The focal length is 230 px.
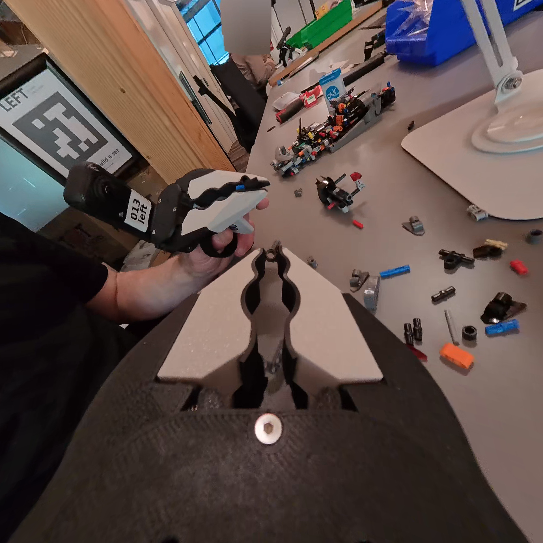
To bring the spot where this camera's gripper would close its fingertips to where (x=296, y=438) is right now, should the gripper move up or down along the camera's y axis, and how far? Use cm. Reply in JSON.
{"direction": "down", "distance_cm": 5.0}

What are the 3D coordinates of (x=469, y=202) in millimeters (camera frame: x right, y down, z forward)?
(184, -64, 211)

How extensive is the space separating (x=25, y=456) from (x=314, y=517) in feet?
0.939

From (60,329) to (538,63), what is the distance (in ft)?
2.226

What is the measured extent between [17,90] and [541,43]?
1086 millimetres

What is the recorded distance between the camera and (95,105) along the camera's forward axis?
0.694m

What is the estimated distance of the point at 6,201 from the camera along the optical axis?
2221 mm

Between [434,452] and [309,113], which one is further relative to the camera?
[309,113]

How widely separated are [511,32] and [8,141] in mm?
1125

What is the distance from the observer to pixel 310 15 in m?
4.856

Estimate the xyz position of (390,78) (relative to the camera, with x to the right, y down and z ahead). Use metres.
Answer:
(0.270, -0.438, 0.516)

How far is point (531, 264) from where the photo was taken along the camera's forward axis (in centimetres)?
15.6

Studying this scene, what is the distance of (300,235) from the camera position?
31.2cm

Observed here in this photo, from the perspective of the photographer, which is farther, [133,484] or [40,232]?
[40,232]

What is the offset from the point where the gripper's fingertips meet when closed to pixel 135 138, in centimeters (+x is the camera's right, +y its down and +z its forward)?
(-40.4, -38.0, 52.3)

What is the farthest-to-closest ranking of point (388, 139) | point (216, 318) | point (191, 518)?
point (388, 139)
point (216, 318)
point (191, 518)

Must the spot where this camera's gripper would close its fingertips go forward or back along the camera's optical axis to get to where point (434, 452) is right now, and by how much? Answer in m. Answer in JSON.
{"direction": "back", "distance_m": 0.103}

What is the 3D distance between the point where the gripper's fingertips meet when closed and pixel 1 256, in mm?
338

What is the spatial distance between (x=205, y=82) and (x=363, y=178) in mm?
5851

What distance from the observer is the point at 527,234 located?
16.4 centimetres

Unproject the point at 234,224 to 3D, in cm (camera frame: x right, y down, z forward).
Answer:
(-3.8, -4.9, 23.7)

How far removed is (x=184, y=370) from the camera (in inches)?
2.56

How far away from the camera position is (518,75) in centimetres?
24.9

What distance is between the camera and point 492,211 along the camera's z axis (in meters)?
0.191

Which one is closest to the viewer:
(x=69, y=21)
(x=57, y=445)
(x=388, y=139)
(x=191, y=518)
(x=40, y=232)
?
(x=191, y=518)

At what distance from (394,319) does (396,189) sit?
0.174 meters
